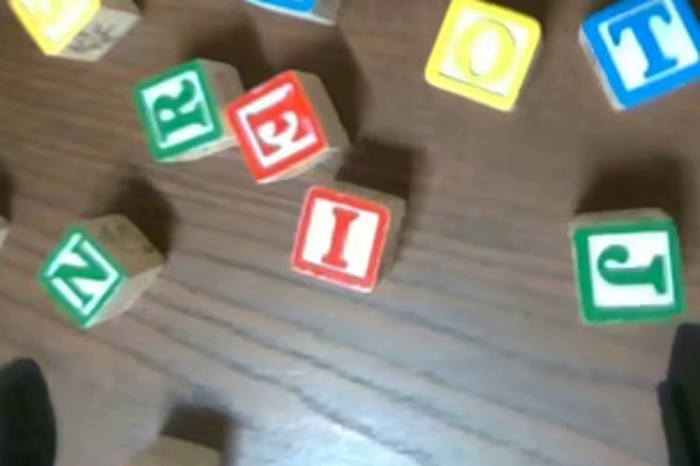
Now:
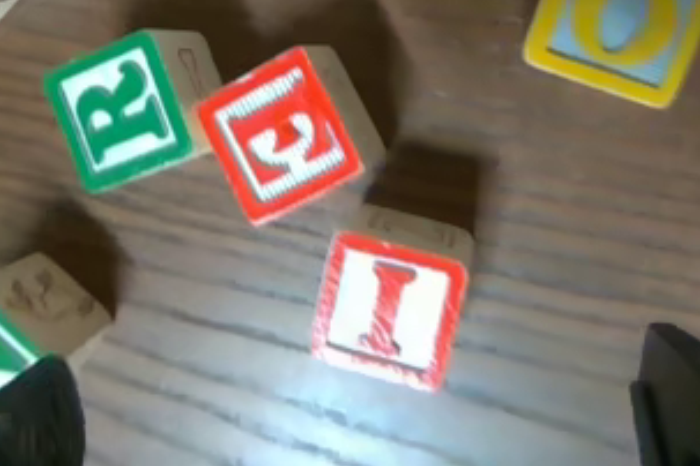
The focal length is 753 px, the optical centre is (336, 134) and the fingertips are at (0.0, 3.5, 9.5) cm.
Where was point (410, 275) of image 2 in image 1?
[355, 215]
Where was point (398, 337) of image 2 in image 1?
[346, 257]
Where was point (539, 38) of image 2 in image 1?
[434, 66]
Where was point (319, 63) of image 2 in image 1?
[304, 81]
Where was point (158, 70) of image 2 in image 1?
[204, 84]
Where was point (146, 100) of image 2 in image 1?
[196, 103]
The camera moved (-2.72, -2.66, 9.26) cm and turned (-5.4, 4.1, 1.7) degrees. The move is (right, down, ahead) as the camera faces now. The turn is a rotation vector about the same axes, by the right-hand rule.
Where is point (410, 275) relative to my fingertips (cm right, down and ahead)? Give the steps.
In image 1: (355, 215)
Lens distortion: small
Corrected for the turn = (355, 215) rotated by (5.4, -4.1, -1.7) degrees = (302, 144)
Shift in y = 144 − 275 = -131 px
Pixels from centre = 144 − 134 = 10 px
Depth = (focal length × move down − pixels from centre × move ahead) ÷ shift = (753 × (-2.66) − 10 × 9.26) ÷ (-131) = (-2002.98 − 92.6) ÷ (-131) = -2095.58 ÷ (-131) = 16.0 cm
Right of the camera = (x − centre x) × depth ÷ focal length = (410 − 336) × 16.0 ÷ 753 = 1.6 cm
Down from the camera = (y − centre y) × depth ÷ focal length = (275 − 134) × 16.0 ÷ 753 = 3.0 cm
Offset = (right, down, depth) − fingertips = (1.6, 3.0, 16.0) − (0.0, 3.5, 9.5) = (1.6, -0.5, 6.5) cm
If I closed now, would that point be between the fingertips? no
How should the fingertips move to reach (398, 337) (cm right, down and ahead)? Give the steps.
In image 1: (346, 257)
Lens distortion: small
Corrected for the turn = (346, 257) rotated by (5.4, -4.1, -1.7) degrees = (295, 186)
Shift in y = 186 − 337 = -151 px
Pixels from centre = 186 − 134 = 52 px
Depth = (focal length × move down − pixels from centre × move ahead) ÷ shift = (753 × (-2.66) − 52 × 9.26) ÷ (-151) = (-2002.98 − 481.52) ÷ (-151) = -2484.5 ÷ (-151) = 16.5 cm
Right of the camera = (x − centre x) × depth ÷ focal length = (398 − 336) × 16.5 ÷ 753 = 1.4 cm
Down from the camera = (y − centre y) × depth ÷ focal length = (337 − 134) × 16.5 ÷ 753 = 4.4 cm
Offset = (right, down, depth) − fingertips = (1.4, 4.4, 16.5) − (0.0, 3.5, 9.5) = (1.4, 0.9, 7.0) cm
If I closed now, would that point be between the fingertips? no
